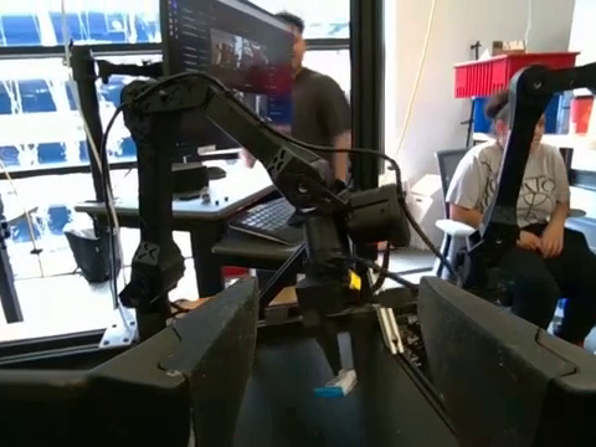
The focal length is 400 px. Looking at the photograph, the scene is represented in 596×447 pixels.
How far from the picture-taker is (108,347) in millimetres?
620

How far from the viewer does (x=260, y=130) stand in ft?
1.678

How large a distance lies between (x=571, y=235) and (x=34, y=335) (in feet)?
6.264

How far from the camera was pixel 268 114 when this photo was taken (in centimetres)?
118.9

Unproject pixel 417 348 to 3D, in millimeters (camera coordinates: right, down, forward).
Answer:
(215, 225, 724)

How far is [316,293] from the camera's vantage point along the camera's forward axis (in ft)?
1.547

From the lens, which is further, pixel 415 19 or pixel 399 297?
pixel 415 19

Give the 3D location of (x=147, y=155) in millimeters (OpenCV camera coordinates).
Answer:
(-214, -96, 563)

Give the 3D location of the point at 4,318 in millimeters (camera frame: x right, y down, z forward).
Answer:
(-1656, 535, 2199)

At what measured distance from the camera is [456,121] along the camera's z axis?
318.6 centimetres

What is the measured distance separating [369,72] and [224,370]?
23.33 inches

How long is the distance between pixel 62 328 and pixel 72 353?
0.116 metres

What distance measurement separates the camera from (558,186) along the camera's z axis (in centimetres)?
167.7

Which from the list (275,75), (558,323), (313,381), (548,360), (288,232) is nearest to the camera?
(548,360)

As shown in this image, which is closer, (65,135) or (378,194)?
(378,194)

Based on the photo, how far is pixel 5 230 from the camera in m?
1.867

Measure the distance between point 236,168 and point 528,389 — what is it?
146.3cm

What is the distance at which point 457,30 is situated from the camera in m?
3.011

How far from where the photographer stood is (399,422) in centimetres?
47.7

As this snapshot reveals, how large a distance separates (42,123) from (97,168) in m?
2.424

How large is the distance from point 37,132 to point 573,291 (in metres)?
3.483

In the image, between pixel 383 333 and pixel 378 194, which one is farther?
pixel 383 333

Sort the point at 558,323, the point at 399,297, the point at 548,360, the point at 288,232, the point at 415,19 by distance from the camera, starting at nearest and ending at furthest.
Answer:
1. the point at 548,360
2. the point at 399,297
3. the point at 288,232
4. the point at 558,323
5. the point at 415,19
